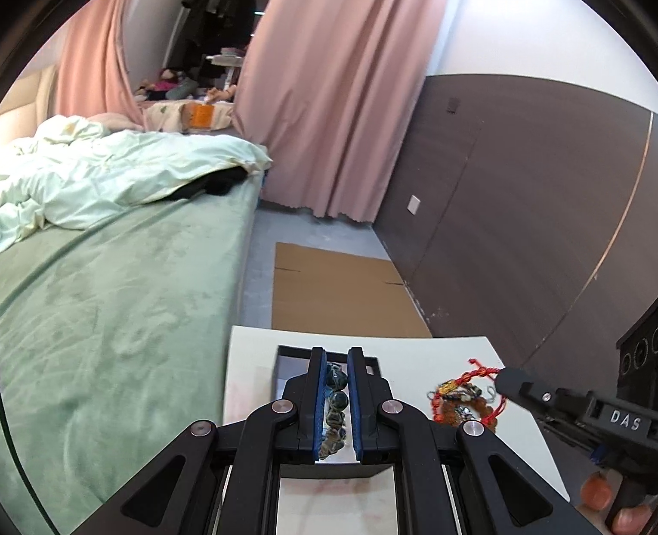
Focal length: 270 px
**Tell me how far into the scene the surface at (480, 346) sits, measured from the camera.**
About 407 mm.

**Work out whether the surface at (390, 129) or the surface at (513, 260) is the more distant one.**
That would be the surface at (390, 129).

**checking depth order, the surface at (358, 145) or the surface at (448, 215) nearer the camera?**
The surface at (448, 215) is in front.

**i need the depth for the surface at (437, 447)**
Approximately 61 mm.

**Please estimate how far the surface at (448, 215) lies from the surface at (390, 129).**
About 709 mm.

